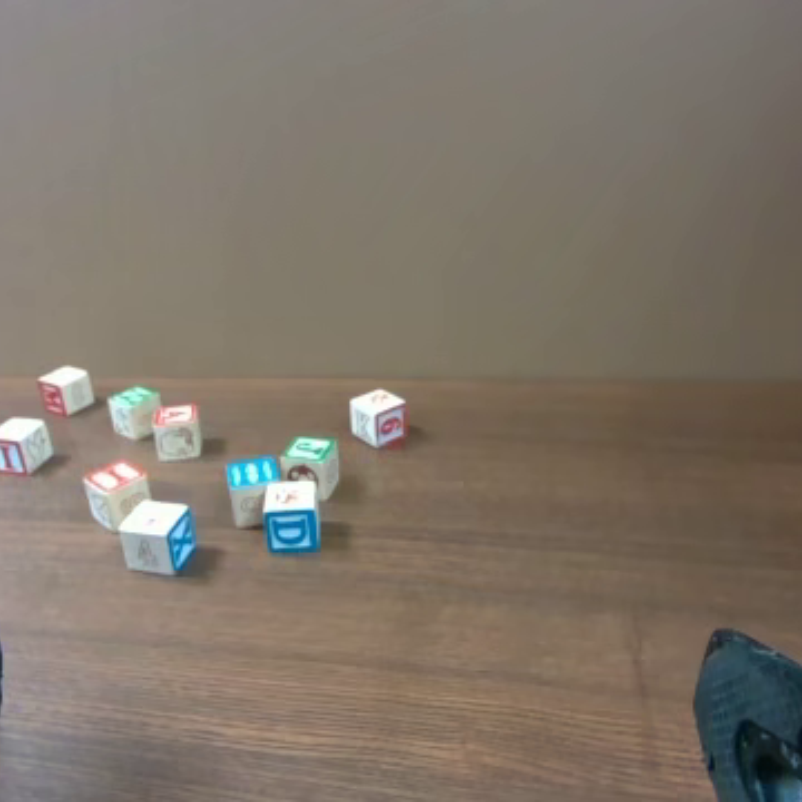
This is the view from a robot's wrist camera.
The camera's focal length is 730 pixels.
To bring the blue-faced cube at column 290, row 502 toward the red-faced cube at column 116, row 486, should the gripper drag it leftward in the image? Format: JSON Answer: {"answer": "yes"}
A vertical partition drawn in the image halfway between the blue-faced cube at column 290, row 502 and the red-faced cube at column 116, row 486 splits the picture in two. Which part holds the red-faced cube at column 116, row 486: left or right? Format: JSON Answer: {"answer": "left"}
